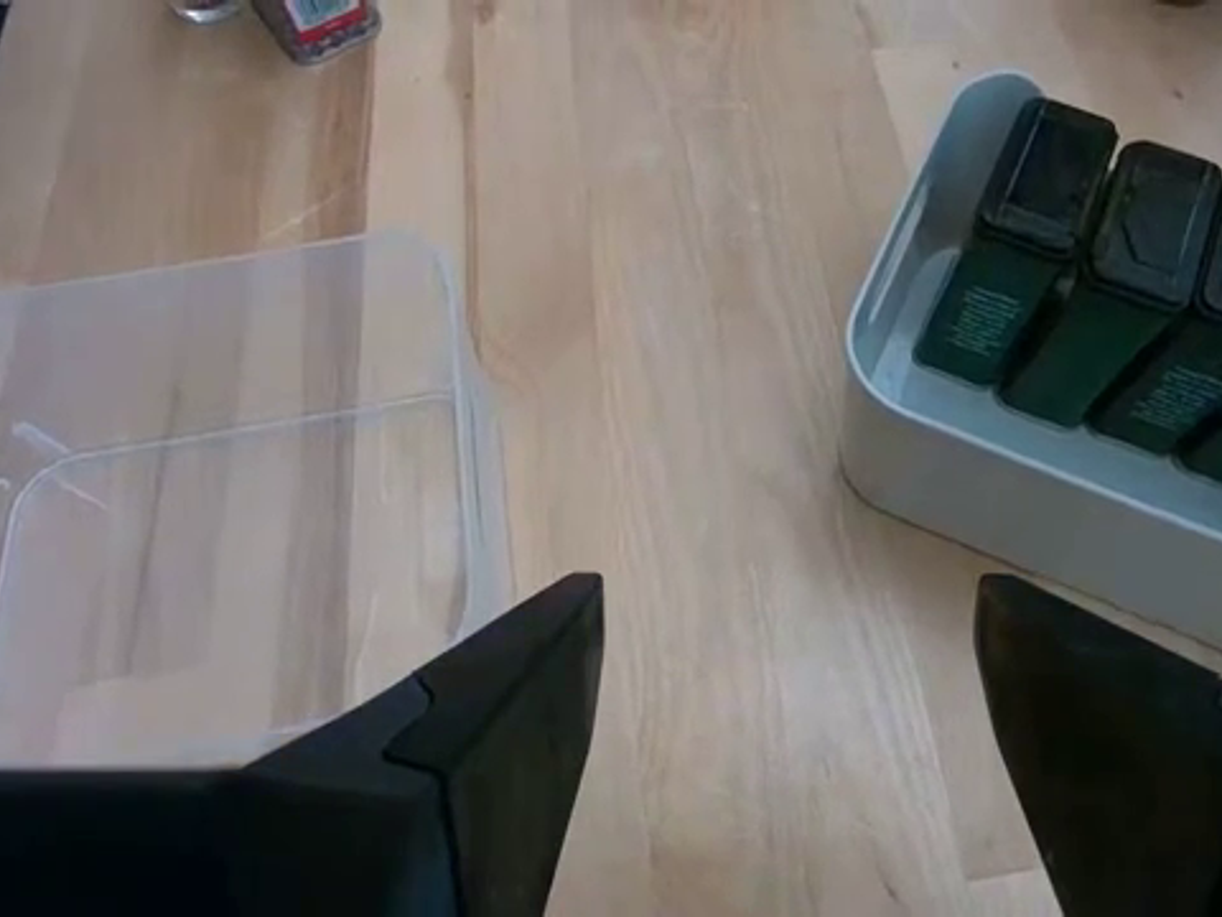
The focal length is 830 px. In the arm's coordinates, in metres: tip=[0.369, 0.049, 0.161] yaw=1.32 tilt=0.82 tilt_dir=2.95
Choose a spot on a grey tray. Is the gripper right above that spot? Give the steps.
Grey tray: pixel (1037, 485)
Where the gripper would land: (785, 756)
Error right in the picture ≈ 0.070 m
Error up in the picture ≈ 0.061 m
Picture right, in the arm's axes = (cos(yaw), sin(yaw)) = (cos(1.32), sin(1.32)) = (0.248, 0.969)
Picture up, in the arm's axes = (-sin(yaw), cos(yaw)) = (-0.969, 0.248)
Move = error right × picture right + error up × picture up = 0.070 × (0.248, 0.969) + 0.061 × (-0.969, 0.248) = (-0.042, 0.083) m
New position = tip + move = (0.369, 0.049) + (-0.042, 0.083) = (0.327, 0.132) m
Distance to move = √((-0.042)² + 0.083²) = 0.093 m
Lined up (within 0.02 m)? 0.093 ≥ 0.02, so no
